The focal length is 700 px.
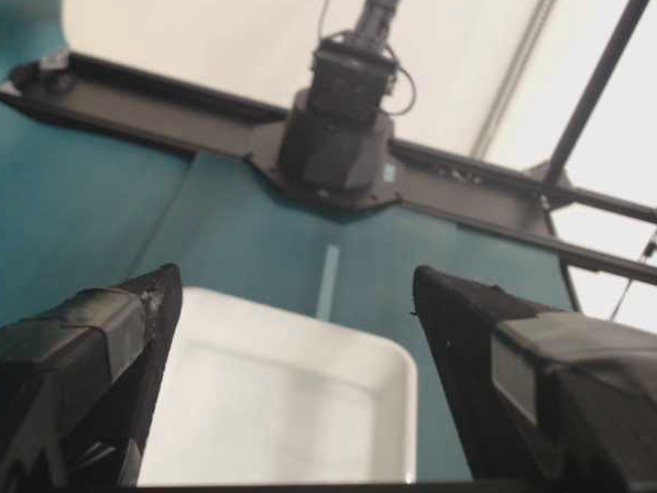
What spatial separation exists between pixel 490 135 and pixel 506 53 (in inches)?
7.04

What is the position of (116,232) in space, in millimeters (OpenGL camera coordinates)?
(-219, 14, -715)

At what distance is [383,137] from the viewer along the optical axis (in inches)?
33.61

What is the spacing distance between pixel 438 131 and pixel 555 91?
0.252 metres

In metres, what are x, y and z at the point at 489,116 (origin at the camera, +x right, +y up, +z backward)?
(0.345, 0.280, -1.512)

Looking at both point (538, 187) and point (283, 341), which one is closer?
point (283, 341)

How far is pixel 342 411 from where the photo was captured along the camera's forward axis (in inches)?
23.40

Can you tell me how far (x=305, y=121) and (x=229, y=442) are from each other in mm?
411

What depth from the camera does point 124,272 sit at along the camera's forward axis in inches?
26.44

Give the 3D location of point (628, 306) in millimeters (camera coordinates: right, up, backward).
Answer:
(454, -91, -1067)

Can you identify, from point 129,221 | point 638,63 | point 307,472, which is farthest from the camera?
point 638,63

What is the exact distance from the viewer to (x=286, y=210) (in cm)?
81.5

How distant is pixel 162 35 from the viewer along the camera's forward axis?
1490 millimetres

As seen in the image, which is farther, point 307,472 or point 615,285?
point 615,285

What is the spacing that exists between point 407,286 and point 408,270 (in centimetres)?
3.0

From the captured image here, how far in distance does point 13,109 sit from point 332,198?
413 mm

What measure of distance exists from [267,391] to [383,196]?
347 mm

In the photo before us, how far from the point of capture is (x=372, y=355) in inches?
24.50

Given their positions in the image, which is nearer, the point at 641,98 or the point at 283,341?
the point at 283,341

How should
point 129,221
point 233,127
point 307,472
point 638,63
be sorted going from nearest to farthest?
point 307,472
point 129,221
point 233,127
point 638,63

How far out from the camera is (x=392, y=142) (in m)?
1.017

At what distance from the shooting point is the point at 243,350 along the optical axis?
621 millimetres

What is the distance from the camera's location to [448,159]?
101.3 centimetres
